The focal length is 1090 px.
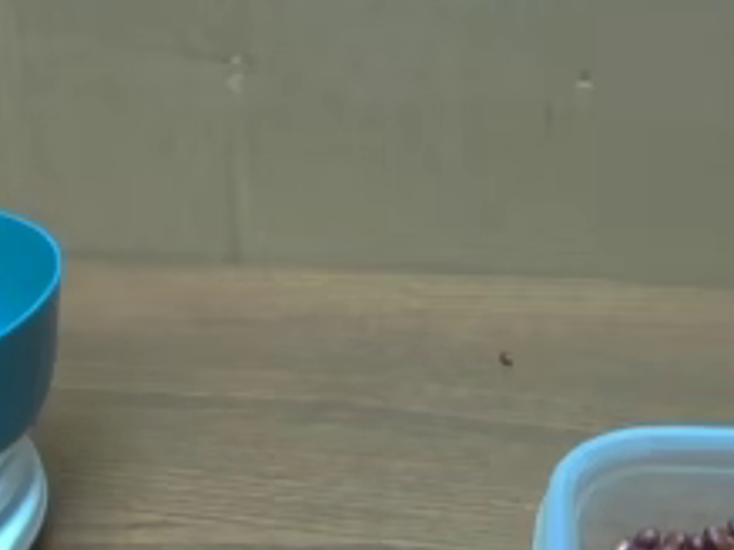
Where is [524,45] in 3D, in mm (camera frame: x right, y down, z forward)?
(81, -120, 580)

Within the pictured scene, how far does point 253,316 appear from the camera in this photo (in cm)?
58.6

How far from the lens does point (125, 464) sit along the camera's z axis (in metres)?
0.456

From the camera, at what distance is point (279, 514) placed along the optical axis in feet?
1.394

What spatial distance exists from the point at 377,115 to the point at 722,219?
0.193 m

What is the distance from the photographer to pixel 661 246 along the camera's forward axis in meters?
0.610

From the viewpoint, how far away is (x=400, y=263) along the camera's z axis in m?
0.637

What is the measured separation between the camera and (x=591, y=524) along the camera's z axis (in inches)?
12.82

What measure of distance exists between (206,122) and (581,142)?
209 millimetres

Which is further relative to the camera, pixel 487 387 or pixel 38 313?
pixel 487 387

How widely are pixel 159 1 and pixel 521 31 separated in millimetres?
198

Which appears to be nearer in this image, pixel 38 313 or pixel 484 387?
pixel 38 313

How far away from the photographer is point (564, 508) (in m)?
0.306

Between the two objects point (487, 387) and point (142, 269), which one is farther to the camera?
point (142, 269)

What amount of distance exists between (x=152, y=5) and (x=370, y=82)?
0.422 feet

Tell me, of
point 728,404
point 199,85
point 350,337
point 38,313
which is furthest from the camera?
point 199,85

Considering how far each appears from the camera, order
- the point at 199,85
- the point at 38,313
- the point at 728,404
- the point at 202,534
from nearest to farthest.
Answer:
the point at 38,313 → the point at 202,534 → the point at 728,404 → the point at 199,85

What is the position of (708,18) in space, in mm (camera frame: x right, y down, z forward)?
(169, -128, 562)

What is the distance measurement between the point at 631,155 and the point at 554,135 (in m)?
0.042

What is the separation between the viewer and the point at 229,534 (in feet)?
1.356

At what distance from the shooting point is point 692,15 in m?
0.563

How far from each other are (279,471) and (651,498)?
167 mm

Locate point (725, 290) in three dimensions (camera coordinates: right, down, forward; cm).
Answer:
(19.2, 0.8, 60.7)
